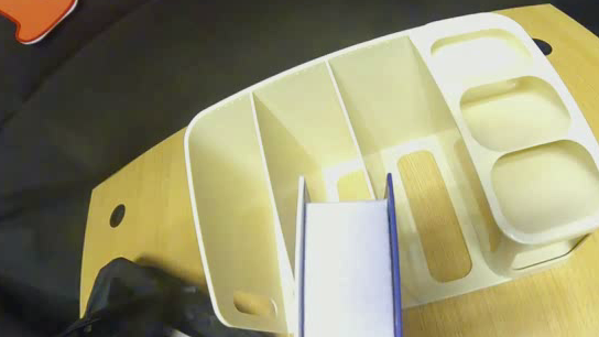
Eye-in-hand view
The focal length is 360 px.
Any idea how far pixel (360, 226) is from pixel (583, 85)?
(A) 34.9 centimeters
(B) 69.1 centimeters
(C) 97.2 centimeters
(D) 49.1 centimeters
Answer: (D) 49.1 centimeters
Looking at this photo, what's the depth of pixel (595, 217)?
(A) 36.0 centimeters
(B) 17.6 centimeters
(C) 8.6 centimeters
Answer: (B) 17.6 centimeters
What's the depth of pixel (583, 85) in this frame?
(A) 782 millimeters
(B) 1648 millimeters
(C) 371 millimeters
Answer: (C) 371 millimeters
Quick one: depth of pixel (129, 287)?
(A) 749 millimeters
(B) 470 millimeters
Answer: (B) 470 millimeters
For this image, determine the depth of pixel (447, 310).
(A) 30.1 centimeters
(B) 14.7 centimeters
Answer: (A) 30.1 centimeters
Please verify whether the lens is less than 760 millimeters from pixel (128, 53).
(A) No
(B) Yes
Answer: (B) Yes
